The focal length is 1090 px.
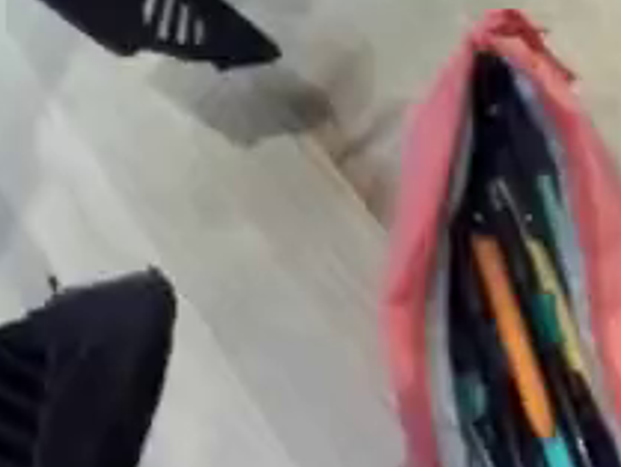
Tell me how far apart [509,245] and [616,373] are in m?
0.079

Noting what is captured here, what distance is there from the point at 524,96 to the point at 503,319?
8.9cm

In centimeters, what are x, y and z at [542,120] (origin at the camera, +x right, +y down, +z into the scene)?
(8.8, -4.3, 40.8)

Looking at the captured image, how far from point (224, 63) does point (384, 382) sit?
0.155 m

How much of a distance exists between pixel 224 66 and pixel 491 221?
0.404 ft

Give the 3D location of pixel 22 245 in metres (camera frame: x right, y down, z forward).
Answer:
(-0.136, 0.006, 0.535)

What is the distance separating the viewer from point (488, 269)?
1.417ft

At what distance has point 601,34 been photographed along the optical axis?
0.485m

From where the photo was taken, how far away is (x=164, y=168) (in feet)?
1.724

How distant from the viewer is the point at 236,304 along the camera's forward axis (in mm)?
502

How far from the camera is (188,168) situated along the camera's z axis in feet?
1.714

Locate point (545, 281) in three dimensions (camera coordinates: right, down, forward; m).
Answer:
(0.095, 0.019, 0.434)

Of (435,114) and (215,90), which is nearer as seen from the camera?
(435,114)

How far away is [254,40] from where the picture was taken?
0.427 metres

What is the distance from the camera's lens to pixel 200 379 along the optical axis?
0.498 metres

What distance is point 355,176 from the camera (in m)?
0.500

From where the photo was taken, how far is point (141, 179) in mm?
527

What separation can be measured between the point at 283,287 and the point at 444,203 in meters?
0.119

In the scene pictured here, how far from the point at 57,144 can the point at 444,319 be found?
0.230 m
